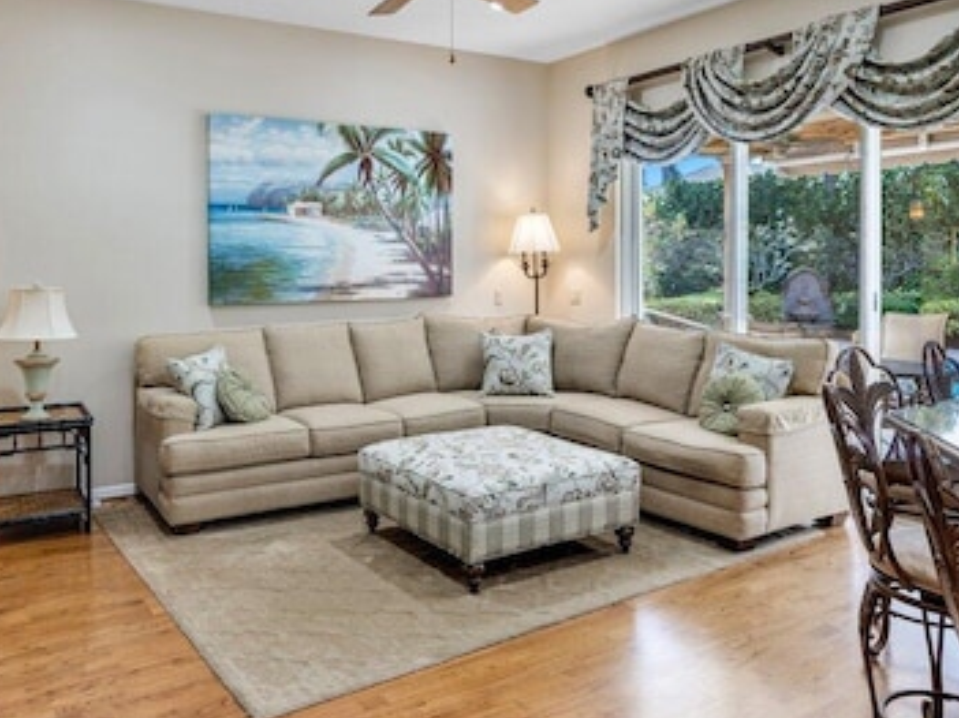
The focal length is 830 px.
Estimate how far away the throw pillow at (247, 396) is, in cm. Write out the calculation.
Endpoints: (217, 401), (271, 401)
Real span ≈ 28.5 cm
Apparent span = 271 - 217 = 54 px
Distance from the camera = focal length · real span / apparent span = 830 · 28.5 / 54 = 438.1 cm
